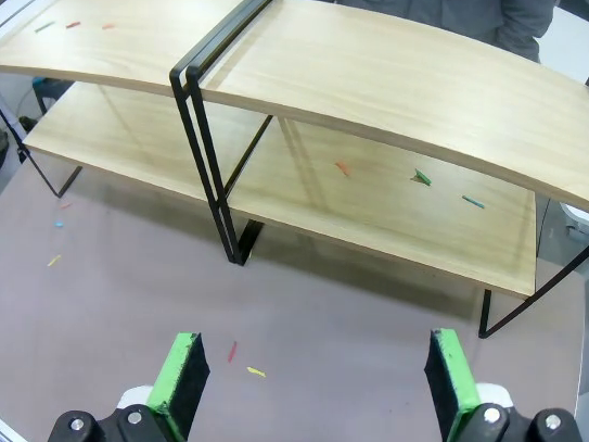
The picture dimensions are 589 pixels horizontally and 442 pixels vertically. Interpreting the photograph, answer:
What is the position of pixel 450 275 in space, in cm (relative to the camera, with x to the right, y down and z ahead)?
(18.2, 6.3, 43.0)

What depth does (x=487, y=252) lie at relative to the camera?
1.435ft

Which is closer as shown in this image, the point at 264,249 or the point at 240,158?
the point at 240,158

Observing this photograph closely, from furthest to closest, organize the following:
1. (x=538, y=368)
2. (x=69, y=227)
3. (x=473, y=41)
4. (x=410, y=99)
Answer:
(x=69, y=227) > (x=538, y=368) > (x=473, y=41) > (x=410, y=99)

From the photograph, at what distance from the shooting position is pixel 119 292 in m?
0.589

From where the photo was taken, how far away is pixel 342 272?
60.4cm

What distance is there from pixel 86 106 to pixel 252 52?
40.6cm

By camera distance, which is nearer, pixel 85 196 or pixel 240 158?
pixel 240 158

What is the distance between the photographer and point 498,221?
0.463 metres

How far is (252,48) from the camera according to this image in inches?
13.92

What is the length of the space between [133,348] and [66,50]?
427 mm

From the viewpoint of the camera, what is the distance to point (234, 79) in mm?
327

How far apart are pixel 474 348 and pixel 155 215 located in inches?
22.59

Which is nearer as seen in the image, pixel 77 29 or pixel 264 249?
pixel 77 29

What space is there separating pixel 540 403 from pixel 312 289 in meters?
0.411

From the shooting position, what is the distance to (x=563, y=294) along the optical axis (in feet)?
1.865

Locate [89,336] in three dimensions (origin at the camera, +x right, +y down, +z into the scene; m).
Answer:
(-0.330, 0.180, 0.549)

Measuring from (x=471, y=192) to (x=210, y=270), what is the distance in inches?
15.95

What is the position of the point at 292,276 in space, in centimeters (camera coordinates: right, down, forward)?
(-0.4, 8.6, 60.3)

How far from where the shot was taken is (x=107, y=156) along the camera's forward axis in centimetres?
52.9

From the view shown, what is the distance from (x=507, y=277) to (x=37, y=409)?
0.713m

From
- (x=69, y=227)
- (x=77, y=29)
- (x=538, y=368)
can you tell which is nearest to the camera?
(x=77, y=29)

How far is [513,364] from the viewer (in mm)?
512
